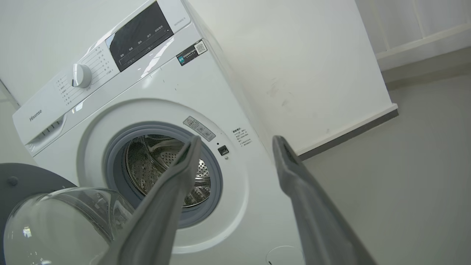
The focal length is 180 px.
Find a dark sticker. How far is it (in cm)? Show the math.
Location: (191, 51)
Edges: (178, 60), (204, 44)
Apparent span = sqrt((204 - 178)^2 + (60 - 44)^2) = 31 px
True span ≈ 6.6 cm
Distance = focal length * true span / apparent span = 180 * 6.6 / 31 = 38.3 cm
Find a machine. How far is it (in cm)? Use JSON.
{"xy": [166, 92], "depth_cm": 41.7}
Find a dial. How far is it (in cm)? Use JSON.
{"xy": [81, 75], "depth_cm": 41.1}
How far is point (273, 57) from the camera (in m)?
0.951
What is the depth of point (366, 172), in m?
0.786
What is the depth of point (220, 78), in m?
0.399
